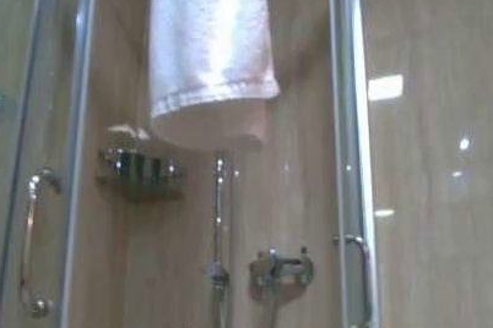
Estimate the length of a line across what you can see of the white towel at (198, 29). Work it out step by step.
Real span ≈ 15.8 cm
Edges: (150, 29), (269, 29)
Span in pixels = 269 − 150 = 119 px
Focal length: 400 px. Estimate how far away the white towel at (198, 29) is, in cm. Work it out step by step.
Distance = focal length × real span ÷ span in pixels = 400 × 15.8 ÷ 119 = 53.1 cm
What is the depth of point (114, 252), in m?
1.41
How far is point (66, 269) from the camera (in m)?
0.56
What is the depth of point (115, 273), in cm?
141.3
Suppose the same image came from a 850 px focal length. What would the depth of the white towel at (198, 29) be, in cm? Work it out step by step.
Distance = focal length × real span ÷ span in pixels = 850 × 15.8 ÷ 119 = 112.9 cm
